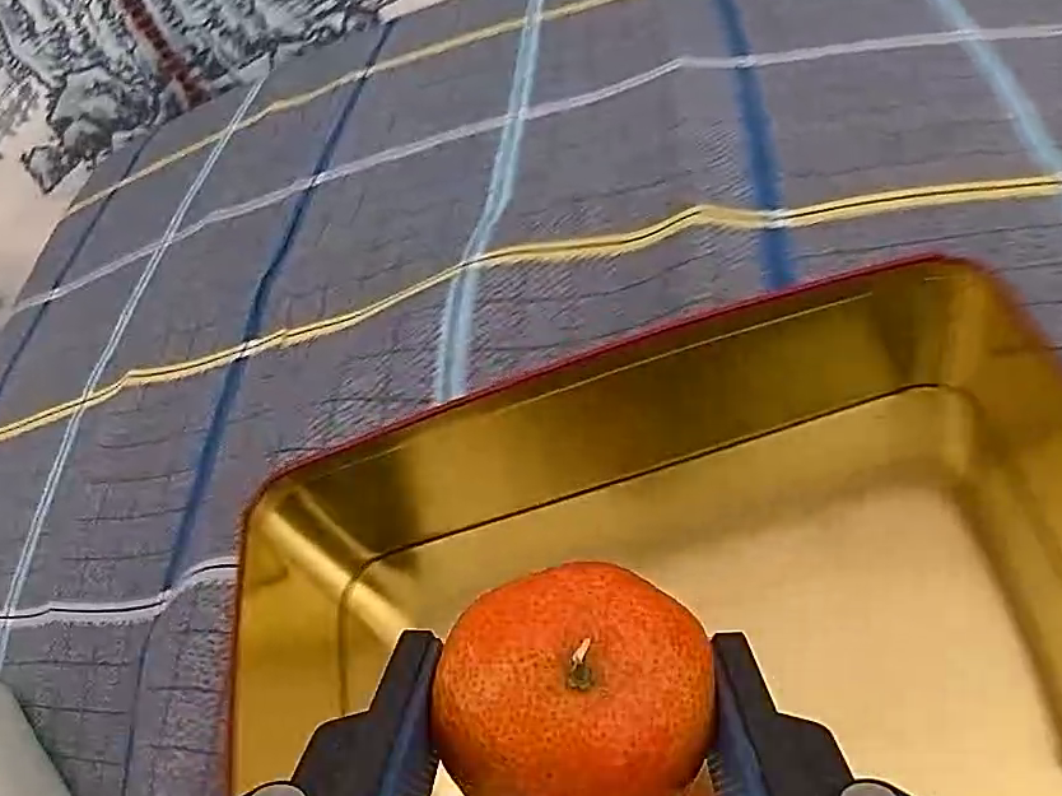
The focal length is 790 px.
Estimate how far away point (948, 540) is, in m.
0.167
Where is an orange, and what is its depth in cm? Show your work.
Position in the image: (576, 678)
Opposite edges: (433, 704), (713, 704)
Span in the image = 713 - 433 = 280 px
Real span ≈ 3.6 cm
Distance from the camera = focal length · real span / span in the image = 790 · 3.6 / 280 = 10.2 cm
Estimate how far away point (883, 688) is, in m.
0.155
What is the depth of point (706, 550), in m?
0.185
